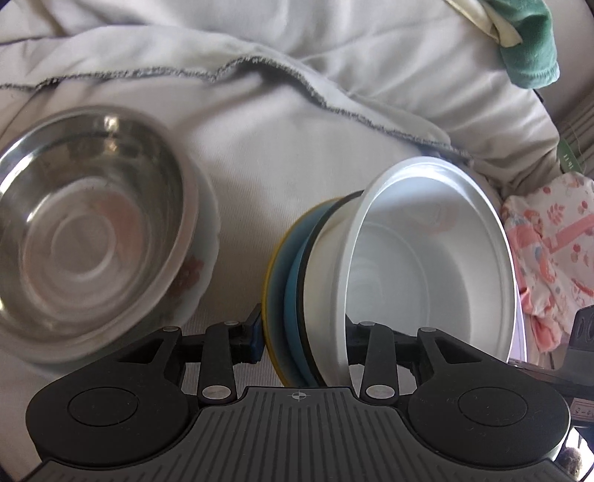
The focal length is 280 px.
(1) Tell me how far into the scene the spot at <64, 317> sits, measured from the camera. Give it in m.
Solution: 0.127
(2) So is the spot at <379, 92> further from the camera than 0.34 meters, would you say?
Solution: Yes.
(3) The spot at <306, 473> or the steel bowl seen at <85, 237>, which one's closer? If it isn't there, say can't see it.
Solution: spot at <306, 473>
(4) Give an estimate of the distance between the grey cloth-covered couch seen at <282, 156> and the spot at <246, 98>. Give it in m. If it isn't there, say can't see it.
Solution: 0.094
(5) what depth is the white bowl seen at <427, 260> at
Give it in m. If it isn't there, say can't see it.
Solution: 0.171
